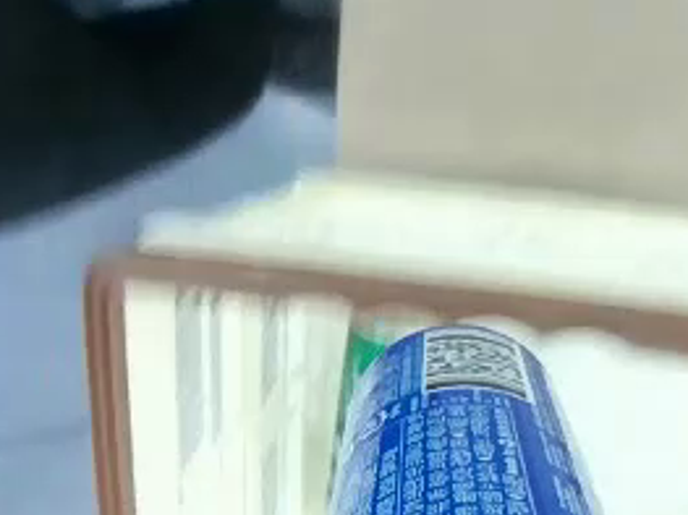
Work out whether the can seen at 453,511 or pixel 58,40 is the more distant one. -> pixel 58,40
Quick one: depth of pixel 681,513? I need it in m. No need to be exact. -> 0.46 m
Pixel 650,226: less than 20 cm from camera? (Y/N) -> N
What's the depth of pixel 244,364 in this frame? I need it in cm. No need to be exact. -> 43 cm
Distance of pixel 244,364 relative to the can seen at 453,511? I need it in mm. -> 308 mm
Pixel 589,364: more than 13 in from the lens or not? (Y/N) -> Y
